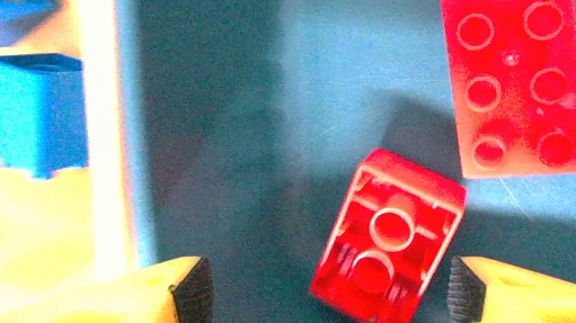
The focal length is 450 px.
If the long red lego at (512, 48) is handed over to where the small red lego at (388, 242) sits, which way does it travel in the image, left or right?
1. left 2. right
1. left
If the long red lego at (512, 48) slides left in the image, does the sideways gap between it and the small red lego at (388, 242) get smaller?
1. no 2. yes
2. yes
